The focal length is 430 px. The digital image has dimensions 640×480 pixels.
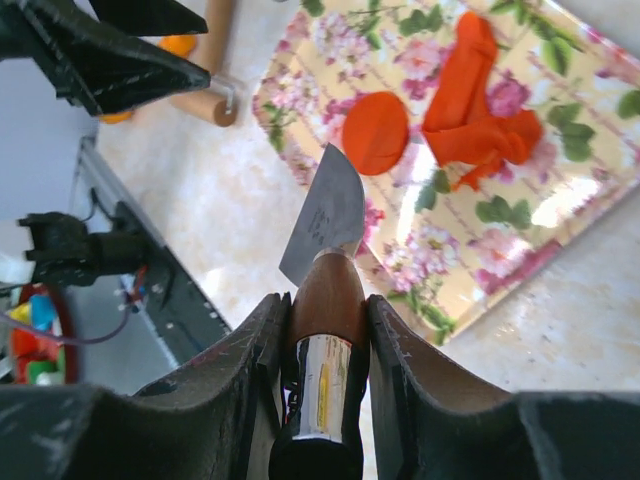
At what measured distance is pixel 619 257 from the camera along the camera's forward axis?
23.2cm

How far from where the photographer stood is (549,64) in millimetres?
251

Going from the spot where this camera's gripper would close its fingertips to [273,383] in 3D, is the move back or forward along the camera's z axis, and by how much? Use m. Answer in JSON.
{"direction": "back", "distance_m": 0.057}

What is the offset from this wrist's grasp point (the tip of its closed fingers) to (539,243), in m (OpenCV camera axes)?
(0.133, -0.019, 0.112)

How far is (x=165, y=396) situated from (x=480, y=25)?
289 mm

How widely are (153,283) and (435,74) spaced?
483mm

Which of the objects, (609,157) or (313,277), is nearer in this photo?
(313,277)

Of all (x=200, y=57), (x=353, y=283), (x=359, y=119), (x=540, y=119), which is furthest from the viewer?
(x=200, y=57)

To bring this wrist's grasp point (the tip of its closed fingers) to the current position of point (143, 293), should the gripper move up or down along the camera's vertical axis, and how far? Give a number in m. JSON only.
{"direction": "down", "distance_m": 0.057}

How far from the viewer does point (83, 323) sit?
845mm

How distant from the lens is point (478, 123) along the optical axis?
0.873 feet

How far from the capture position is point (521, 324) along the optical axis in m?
0.272

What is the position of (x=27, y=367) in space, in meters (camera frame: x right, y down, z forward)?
(-0.631, 0.275, 0.951)

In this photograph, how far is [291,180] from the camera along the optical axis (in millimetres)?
421

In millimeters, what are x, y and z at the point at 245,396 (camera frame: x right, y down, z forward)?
(-12, 26, 72)

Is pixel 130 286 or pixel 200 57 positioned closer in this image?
pixel 200 57

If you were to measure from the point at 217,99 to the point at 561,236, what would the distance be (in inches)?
14.10

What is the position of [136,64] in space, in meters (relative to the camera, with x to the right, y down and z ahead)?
(-0.123, -0.118, 0.295)

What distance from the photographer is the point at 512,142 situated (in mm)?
255

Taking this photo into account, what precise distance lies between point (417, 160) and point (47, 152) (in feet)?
2.432

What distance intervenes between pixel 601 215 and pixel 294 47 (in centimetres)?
29.6

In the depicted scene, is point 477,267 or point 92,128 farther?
point 92,128

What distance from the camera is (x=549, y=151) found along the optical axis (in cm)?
25.3

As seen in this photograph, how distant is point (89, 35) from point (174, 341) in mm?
418

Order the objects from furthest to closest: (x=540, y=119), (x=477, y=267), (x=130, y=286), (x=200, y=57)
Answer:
(x=130, y=286)
(x=200, y=57)
(x=477, y=267)
(x=540, y=119)

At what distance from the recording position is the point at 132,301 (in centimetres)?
66.8

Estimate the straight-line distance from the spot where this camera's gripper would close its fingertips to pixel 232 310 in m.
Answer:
0.370
